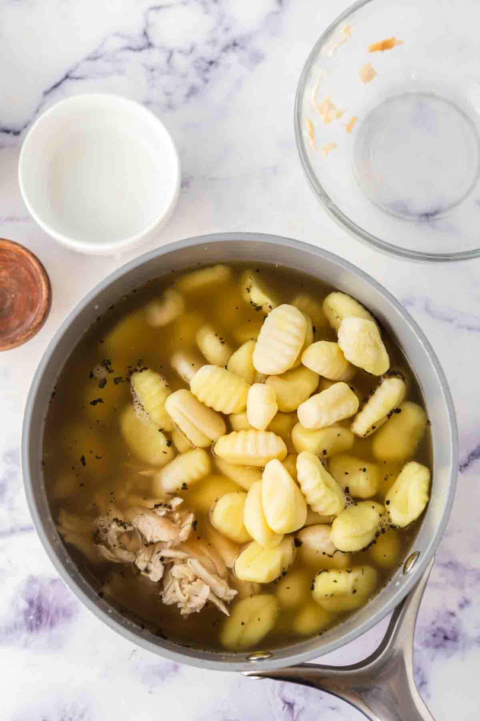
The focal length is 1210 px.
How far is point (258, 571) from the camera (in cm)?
65.2
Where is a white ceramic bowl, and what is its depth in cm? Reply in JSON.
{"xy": [99, 173], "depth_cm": 73.9}
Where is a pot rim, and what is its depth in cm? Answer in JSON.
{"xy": [101, 603], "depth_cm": 65.8}
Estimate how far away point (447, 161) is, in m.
0.744
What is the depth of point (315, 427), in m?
0.657
